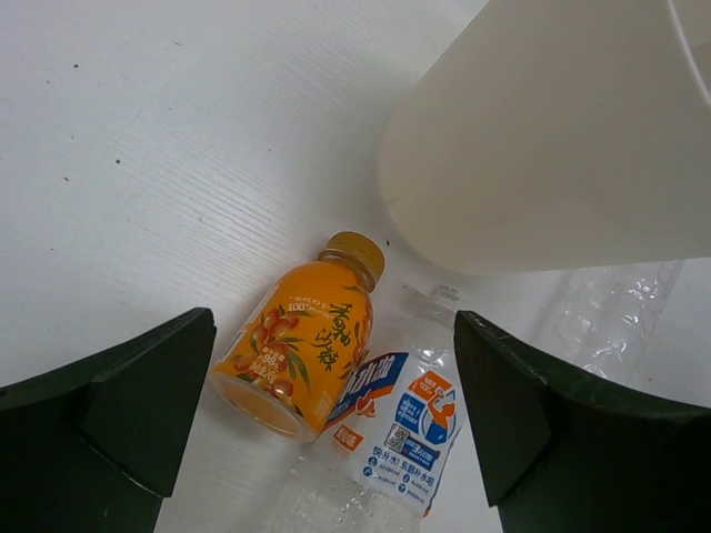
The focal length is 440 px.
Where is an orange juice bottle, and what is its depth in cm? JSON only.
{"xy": [287, 366], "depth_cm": 20.1}
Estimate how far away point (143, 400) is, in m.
0.10
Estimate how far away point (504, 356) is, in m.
0.10
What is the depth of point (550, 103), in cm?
17.0
